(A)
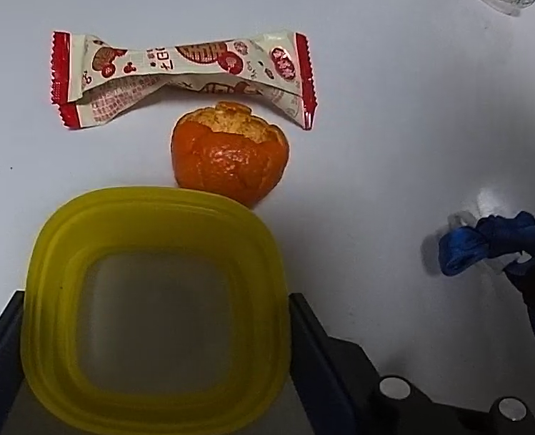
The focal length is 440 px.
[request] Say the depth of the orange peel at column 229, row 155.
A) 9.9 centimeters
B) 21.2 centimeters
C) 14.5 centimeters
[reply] C
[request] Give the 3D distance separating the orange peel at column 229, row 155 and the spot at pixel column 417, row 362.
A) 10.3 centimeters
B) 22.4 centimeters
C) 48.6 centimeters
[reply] A
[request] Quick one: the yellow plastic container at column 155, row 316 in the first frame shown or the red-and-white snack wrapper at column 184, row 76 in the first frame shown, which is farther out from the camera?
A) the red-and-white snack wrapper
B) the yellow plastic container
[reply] A
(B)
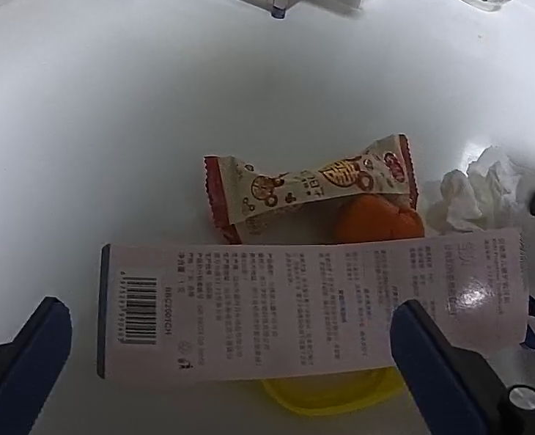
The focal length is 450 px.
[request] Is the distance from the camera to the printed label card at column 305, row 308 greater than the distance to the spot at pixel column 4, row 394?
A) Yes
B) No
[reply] A
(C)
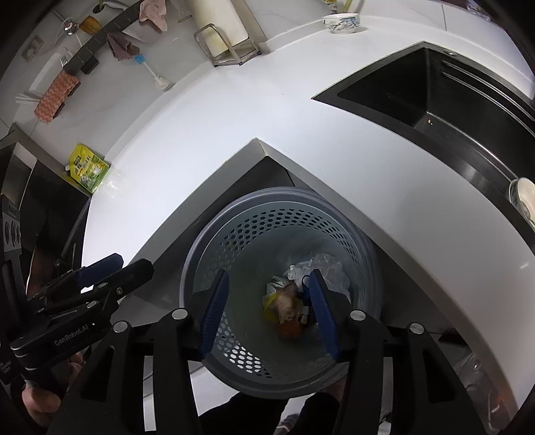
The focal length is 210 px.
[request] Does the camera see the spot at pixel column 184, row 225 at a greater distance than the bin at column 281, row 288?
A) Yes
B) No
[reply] B
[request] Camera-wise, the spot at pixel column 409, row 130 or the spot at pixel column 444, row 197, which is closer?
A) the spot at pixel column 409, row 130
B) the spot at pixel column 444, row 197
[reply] B
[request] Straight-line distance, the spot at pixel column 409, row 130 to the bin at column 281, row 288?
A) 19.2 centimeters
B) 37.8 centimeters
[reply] B
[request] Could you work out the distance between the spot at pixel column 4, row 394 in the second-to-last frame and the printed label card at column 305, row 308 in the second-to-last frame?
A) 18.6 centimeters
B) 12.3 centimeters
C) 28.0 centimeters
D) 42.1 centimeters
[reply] B
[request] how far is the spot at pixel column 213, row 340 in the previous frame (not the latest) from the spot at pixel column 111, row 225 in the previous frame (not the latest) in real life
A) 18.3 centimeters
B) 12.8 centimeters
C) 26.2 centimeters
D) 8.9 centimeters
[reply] D
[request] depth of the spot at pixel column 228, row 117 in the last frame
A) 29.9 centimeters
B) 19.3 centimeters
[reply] A
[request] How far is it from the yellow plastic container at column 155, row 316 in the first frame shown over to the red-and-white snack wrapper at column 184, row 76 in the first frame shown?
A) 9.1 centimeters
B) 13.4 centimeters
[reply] A
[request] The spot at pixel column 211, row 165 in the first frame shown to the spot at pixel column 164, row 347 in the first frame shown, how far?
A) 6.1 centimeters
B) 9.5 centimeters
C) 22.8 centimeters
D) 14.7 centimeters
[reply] A
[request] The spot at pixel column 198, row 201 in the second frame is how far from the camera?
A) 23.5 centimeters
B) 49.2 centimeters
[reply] A
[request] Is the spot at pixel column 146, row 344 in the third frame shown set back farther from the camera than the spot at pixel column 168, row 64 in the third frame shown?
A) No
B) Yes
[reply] A
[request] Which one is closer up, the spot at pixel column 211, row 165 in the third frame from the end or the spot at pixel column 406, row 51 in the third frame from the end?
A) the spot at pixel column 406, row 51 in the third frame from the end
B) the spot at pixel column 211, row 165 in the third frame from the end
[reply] B
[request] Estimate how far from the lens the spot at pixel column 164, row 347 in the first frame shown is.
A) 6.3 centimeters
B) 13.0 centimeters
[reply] B
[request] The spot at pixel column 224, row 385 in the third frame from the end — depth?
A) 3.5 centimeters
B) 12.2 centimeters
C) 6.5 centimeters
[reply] B
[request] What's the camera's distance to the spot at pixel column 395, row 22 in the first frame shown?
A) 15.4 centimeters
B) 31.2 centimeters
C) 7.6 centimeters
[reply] B
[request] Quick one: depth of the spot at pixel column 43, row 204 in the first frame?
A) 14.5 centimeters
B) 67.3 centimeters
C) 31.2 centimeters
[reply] A
